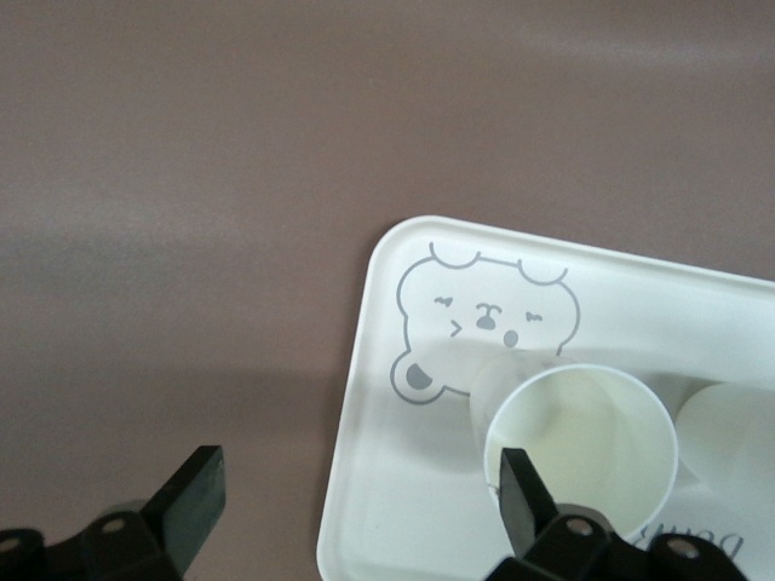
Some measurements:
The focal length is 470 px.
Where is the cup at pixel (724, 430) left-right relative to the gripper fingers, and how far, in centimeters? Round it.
Right 18 centimeters.
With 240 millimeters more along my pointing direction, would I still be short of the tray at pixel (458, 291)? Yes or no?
No.
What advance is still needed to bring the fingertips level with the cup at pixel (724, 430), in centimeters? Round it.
7 centimeters.
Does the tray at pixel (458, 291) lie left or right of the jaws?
Right.
